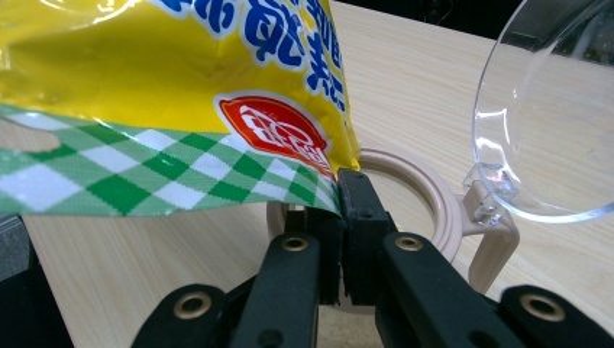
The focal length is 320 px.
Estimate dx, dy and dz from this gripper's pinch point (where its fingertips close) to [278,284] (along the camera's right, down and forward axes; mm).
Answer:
(-14, 14, -55)

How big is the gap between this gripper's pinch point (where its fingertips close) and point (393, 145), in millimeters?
206

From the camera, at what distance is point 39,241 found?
0.767ft

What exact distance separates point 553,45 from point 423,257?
103 mm

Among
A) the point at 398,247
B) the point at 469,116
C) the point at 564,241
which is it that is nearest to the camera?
the point at 398,247

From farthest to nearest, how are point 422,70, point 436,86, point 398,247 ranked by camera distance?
point 422,70
point 436,86
point 398,247

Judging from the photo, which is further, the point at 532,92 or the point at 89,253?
the point at 89,253

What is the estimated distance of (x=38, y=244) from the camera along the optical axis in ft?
0.760

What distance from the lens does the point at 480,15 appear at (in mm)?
1592

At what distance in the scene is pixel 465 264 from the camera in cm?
21.1

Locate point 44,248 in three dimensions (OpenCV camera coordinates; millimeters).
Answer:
(-192, 55, 229)

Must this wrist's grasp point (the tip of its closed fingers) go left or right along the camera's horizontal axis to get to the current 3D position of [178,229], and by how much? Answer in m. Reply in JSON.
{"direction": "left", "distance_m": 0.105}

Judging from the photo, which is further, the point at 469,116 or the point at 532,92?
the point at 469,116

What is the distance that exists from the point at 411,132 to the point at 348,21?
0.327 meters

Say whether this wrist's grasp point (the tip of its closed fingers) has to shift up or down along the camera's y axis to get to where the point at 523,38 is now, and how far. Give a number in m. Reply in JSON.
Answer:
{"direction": "up", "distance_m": 0.057}

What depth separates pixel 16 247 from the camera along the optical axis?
94.1cm

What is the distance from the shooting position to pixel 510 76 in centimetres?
12.3

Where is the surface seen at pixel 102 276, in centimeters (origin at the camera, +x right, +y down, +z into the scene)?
(-13.9, 7.0, 21.2)

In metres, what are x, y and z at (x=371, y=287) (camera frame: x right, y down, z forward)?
(0.016, 0.028, 0.076)

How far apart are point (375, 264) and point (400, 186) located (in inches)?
3.30

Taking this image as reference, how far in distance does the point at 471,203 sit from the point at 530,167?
0.024 metres

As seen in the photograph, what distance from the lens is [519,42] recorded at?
0.385 ft

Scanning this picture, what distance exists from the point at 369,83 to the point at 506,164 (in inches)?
11.45

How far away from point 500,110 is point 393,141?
181 millimetres

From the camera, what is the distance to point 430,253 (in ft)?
0.220

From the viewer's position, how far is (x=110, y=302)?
0.651 ft

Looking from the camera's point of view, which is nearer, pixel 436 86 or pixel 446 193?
pixel 446 193
